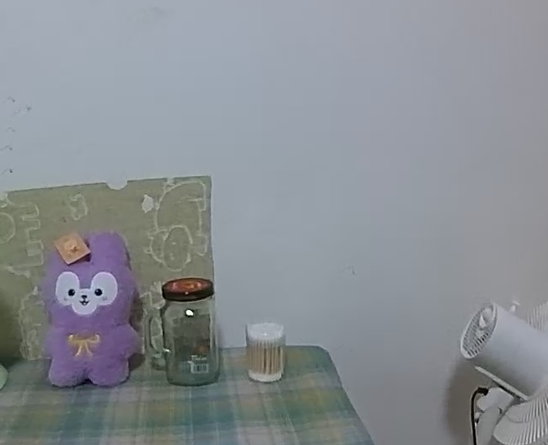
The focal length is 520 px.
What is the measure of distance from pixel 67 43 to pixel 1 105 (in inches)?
5.47

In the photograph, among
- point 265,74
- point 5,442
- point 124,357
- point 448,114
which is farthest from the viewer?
point 448,114

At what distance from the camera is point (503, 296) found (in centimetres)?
90.9

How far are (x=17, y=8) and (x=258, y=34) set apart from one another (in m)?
0.370

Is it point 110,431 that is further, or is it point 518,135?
point 518,135

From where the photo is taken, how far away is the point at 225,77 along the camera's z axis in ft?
2.498

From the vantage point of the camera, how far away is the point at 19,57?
27.42 inches

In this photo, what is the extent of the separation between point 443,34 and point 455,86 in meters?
0.089

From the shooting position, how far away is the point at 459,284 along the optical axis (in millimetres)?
887

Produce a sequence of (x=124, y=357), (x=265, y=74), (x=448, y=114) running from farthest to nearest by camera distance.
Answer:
(x=448, y=114) > (x=265, y=74) > (x=124, y=357)

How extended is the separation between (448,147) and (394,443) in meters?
0.552

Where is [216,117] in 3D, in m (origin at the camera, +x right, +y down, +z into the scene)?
(-0.083, -0.159, 0.769)

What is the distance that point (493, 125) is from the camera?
2.794ft

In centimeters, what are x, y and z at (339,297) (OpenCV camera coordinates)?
(10.9, 12.2, 85.0)

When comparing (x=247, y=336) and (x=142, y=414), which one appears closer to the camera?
(x=142, y=414)

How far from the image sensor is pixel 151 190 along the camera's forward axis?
771 mm

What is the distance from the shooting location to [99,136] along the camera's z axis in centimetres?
74.2

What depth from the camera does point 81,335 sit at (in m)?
0.679

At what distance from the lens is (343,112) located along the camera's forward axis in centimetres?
80.2

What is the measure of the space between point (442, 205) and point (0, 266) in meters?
0.735

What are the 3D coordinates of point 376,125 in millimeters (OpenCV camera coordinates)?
(166, -157, 815)

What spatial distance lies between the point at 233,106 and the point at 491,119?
0.448 m
